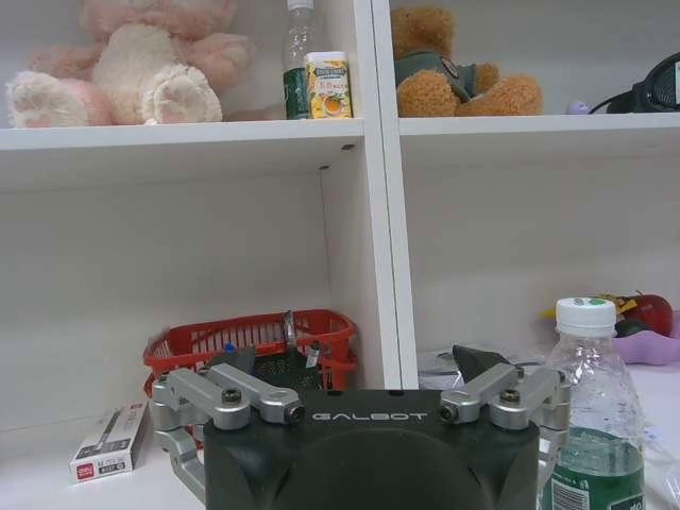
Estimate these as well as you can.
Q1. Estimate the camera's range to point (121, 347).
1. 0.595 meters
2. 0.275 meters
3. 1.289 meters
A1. 1.

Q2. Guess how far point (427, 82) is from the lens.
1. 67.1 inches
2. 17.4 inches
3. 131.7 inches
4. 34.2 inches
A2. 2.

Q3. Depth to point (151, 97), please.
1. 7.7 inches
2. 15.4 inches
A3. 2.

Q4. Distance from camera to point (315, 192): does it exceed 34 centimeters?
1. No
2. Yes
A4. 2.

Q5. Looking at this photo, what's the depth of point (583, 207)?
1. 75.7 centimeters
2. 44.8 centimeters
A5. 1.

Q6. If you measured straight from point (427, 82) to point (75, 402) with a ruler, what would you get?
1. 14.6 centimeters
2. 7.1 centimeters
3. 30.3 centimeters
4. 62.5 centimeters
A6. 4.

